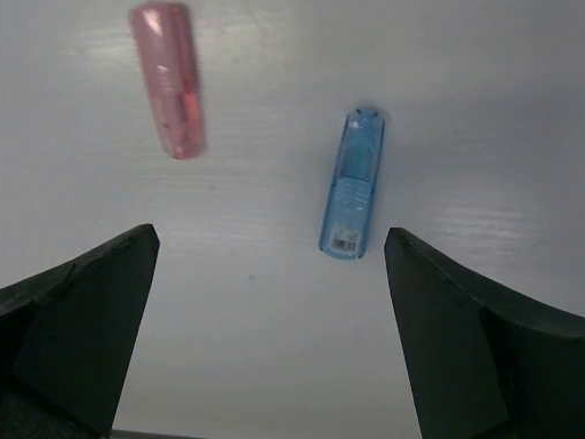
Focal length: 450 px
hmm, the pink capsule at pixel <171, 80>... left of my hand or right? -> Left.
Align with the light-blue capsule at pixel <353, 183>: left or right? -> Right.
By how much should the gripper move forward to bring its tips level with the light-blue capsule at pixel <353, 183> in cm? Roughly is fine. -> 7 cm.
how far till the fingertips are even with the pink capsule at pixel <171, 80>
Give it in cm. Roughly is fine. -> 12 cm.
